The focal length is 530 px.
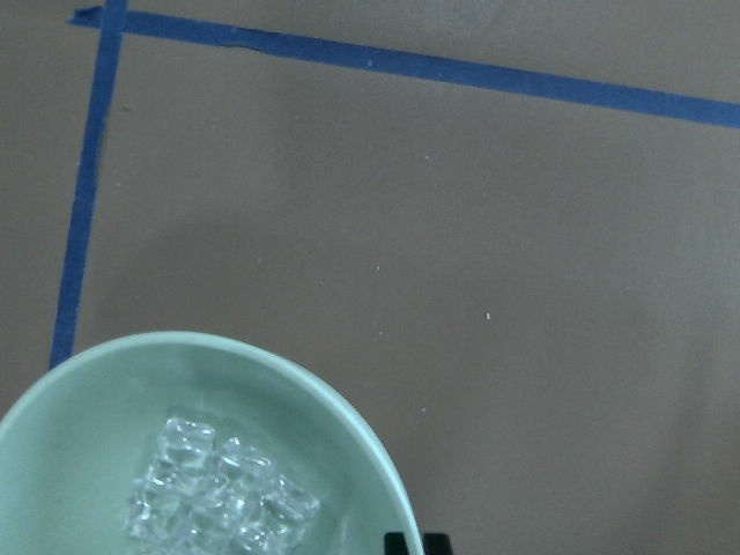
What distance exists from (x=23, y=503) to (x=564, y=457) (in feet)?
0.704

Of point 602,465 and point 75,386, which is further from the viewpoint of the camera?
point 602,465

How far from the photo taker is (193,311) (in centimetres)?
23.8

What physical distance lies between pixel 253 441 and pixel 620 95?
20.9 centimetres

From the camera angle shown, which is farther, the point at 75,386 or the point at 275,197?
the point at 275,197

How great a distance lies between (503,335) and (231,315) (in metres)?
0.121

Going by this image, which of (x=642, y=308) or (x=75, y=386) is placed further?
(x=642, y=308)

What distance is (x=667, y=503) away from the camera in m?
0.237

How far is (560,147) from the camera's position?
23.2 cm

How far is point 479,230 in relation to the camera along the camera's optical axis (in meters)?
0.234

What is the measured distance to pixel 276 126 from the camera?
235 millimetres

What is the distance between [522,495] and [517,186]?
137 millimetres

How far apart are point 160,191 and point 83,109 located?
0.050m

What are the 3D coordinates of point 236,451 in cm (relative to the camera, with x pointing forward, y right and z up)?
(19.9, -5.0, -6.5)

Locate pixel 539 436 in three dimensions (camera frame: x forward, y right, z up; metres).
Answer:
(0.237, 0.074, -0.071)

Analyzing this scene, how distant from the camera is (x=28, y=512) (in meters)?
0.189

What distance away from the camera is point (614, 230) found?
0.233 m

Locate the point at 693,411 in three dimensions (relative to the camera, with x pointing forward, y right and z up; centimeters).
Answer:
(23.5, 14.2, -6.0)

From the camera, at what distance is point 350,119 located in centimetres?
23.4

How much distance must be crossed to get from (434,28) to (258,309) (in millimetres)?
145

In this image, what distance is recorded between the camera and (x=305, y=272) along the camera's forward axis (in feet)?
0.777
